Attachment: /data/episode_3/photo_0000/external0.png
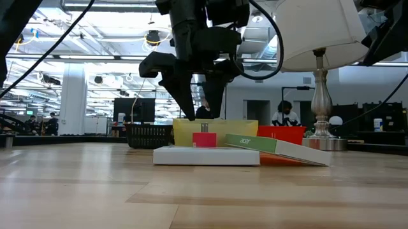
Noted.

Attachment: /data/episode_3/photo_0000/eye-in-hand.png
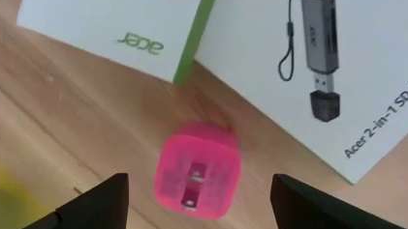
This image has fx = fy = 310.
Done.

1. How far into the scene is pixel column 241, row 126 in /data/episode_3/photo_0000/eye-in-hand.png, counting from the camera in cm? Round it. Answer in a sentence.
Pixel column 241, row 126 in /data/episode_3/photo_0000/eye-in-hand.png appears at a camera distance of 16 centimetres.
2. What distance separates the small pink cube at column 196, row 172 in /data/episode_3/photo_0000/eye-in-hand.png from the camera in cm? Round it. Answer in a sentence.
Measured from the camera, the small pink cube at column 196, row 172 in /data/episode_3/photo_0000/eye-in-hand.png is 13 centimetres away.
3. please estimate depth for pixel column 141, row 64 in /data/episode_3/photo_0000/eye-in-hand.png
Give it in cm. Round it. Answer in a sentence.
Pixel column 141, row 64 in /data/episode_3/photo_0000/eye-in-hand.png has a depth from the camera of 13 centimetres.
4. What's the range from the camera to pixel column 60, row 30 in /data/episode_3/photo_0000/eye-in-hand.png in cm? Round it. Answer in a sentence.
Seen from the camera, pixel column 60, row 30 in /data/episode_3/photo_0000/eye-in-hand.png lies at a depth of 14 centimetres.
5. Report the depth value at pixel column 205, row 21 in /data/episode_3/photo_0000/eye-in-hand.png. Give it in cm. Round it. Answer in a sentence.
Pixel column 205, row 21 in /data/episode_3/photo_0000/eye-in-hand.png sits 14 centimetres from the camera.
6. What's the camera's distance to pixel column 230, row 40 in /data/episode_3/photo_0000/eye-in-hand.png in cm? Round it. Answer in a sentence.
The image puts pixel column 230, row 40 in /data/episode_3/photo_0000/eye-in-hand.png at a depth of 14 centimetres.
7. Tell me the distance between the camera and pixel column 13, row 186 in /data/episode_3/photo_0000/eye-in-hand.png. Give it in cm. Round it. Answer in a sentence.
Pixel column 13, row 186 in /data/episode_3/photo_0000/eye-in-hand.png lies at roughly 17 centimetres from the camera.
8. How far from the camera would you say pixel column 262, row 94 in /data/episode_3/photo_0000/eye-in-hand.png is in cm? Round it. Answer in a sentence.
The depth at pixel column 262, row 94 in /data/episode_3/photo_0000/eye-in-hand.png is 14 centimetres.
